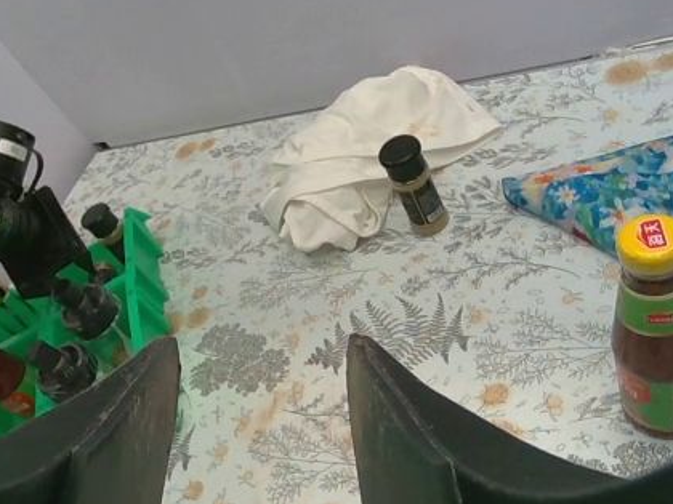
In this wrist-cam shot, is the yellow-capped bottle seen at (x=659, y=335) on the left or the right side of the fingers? right
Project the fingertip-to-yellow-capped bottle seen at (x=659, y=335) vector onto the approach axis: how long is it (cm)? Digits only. 11.7
